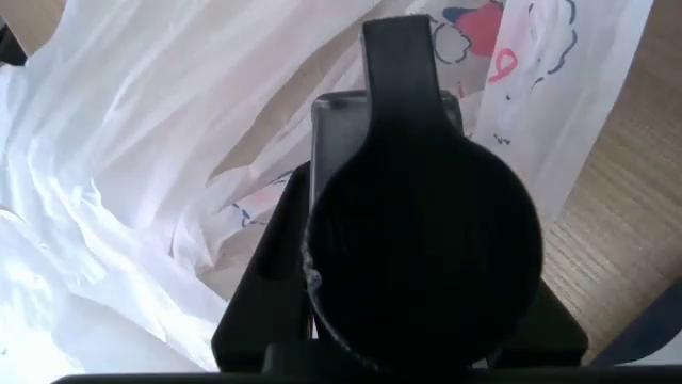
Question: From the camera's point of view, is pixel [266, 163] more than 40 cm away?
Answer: nope

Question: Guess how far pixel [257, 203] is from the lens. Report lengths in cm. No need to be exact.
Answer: about 21 cm

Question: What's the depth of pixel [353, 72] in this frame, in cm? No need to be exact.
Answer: about 21 cm

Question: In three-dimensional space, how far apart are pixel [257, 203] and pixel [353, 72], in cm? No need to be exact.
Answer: about 10 cm

